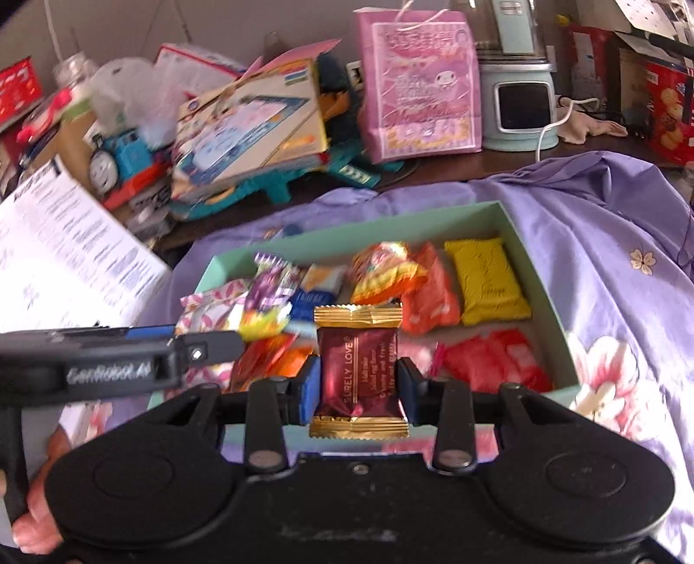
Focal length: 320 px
From this vantage point, how far off is the spot at pixel (x=312, y=285), in millimeters? Number only.

377

Camera distance of the spot at pixel (x=294, y=255), in millimeters? Number only.

411

I want to know how far the spot at pixel (x=144, y=141) is from the camera. In millimeters, please. Number only.

583

From the camera's point of view, which is nearer: the spot at pixel (x=380, y=350) or the spot at pixel (x=298, y=107)?

spot at pixel (x=380, y=350)

the depth at the spot at pixel (x=487, y=154), in millimeters? Number only.

541

How far back from the lens is the spot at pixel (x=480, y=372), in millimeters? Number only.

244

Calculate the distance from the spot at pixel (x=380, y=350) to the spot at pixel (x=487, y=154). In millimeters, please. Number only.

534

